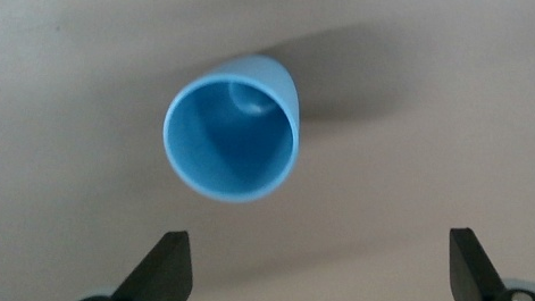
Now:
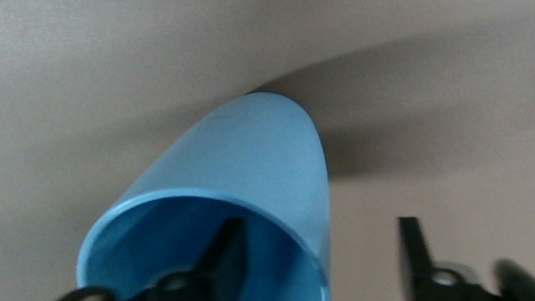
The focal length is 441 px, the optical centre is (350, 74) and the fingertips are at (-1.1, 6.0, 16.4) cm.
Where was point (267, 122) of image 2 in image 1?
[269, 64]
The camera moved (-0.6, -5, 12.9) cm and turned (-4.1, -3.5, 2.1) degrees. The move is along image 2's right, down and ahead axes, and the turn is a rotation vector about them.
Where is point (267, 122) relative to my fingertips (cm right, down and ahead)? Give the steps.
Match in image 1: (269, 64)
Lens distortion: small
With the camera's turn undone = (269, 64) rotated by (4.1, 3.5, -2.1) degrees = (295, 35)
Shift in y = 35 - 122 = -87 px
Pixels from centre = 35 - 74 = -39 px
Depth = (focal length · move down - pixels from centre · move ahead) / shift = (441 · (-5) - (-39) · 12.9) / (-87) = (-2205 - (-503.1)) / (-87) = -1701.9 / (-87) = 19.6 cm
Right of the camera = (x - centre x) · depth / focal length = (267 - 350) · 19.6 / 441 = -3.7 cm
Down from the camera = (y - centre y) · depth / focal length = (122 - 74) · 19.6 / 441 = 2.1 cm
Offset = (right, down, depth) - fingertips = (-3.7, 2.1, 19.6) - (-1.1, 6.0, 16.4) = (-2.6, -3.9, 3.2) cm
Is that point where the fingertips would close? no
